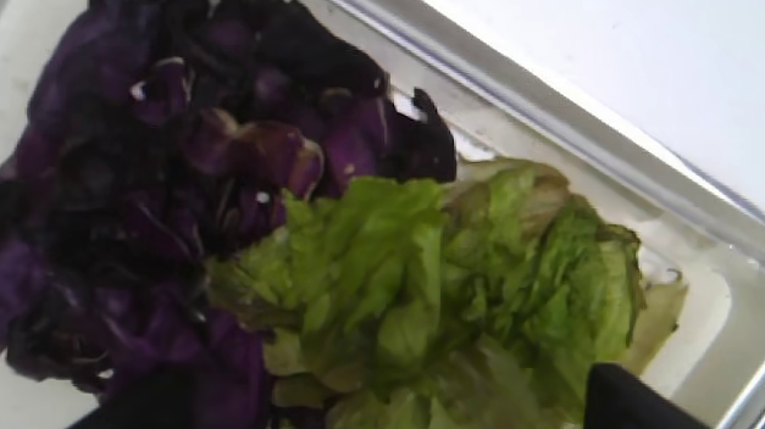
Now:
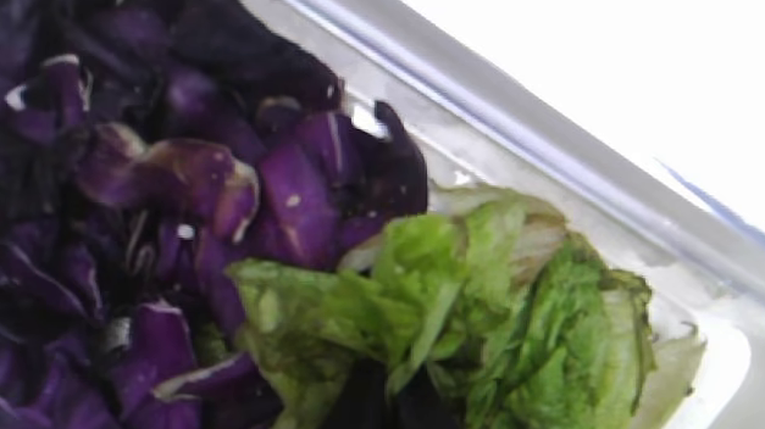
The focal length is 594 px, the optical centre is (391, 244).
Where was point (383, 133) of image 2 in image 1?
[420, 117]
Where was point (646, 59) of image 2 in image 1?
[635, 54]
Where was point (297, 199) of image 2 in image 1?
[352, 168]
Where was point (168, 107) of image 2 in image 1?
[255, 96]
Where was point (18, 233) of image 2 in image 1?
[137, 196]
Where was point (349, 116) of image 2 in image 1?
[393, 102]
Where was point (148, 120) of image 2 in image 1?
[239, 105]
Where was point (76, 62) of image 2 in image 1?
[181, 63]
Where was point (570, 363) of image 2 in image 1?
[573, 298]
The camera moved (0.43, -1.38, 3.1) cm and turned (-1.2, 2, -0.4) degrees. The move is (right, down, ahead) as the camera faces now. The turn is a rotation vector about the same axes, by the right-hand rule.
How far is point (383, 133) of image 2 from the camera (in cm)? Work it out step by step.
Match in image 1: (420, 117)
Lens distortion: small
Without the rotation = (420, 117) rotated by (1.2, -2, 0.4) degrees = (400, 104)
Parallax in y = 104 - 133 = -29 px
Pixels from centre = 104 - 244 = -140 px
Depth = (focal length * move down - pixels from centre * move ahead) / parallax = (594 * (-1.38) - (-140) * 3.1) / (-29) = (-819.72 - (-434)) / (-29) = -385.72 / (-29) = 13.3 cm
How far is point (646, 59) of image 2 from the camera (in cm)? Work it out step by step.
Match in image 1: (635, 54)
Lens distortion: small
Without the rotation = (635, 54) rotated by (1.2, -2, 0.4) degrees = (614, 45)
Parallax in x = 614 - 646 = -32 px
Pixels from centre = 614 - 391 = 223 px
Depth = (focal length * move right - pixels from centre * move ahead) / parallax = (594 * 0.43 - 223 * 3.1) / (-32) = (255.42 - 691.3) / (-32) = -435.88 / (-32) = 13.6 cm
